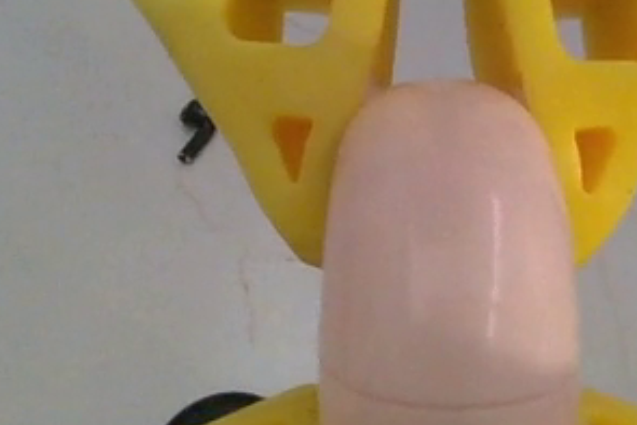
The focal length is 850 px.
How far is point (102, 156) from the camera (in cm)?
36.4
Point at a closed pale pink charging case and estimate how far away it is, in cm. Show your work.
Location: (450, 313)
Edges: (320, 357), (579, 357)
Span in pixels = 579 - 320 = 259 px
True span ≈ 1.9 cm
Depth = focal length × true span / span in pixels = 850 × 1.9 / 259 = 6.2 cm
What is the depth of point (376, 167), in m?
0.068
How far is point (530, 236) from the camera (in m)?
0.064
